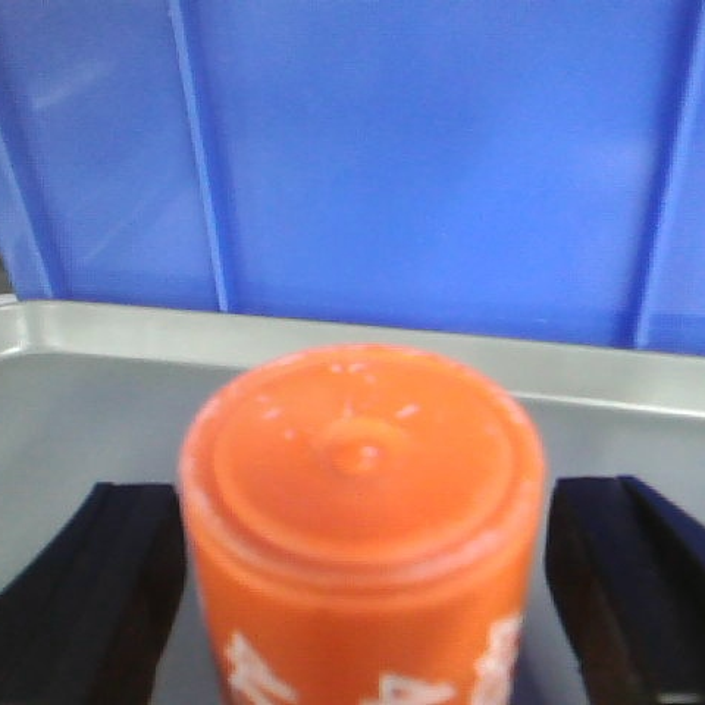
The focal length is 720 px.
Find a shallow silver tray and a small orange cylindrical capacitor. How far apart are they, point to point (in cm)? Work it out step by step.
Shallow silver tray: at (63, 382), depth ≈ 25.0 cm
Small orange cylindrical capacitor: at (363, 501), depth ≈ 8.7 cm
Difference across the image ≈ 10.1 cm
Depth difference = 25.0 − 8.7 = 16.3 cm
Distance = √(difference across the image² + depth difference²) = √(10.1² + 16.3²) = 19.2 cm
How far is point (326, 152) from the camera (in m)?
0.231
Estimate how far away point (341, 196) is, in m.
0.238
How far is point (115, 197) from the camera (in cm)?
24.8
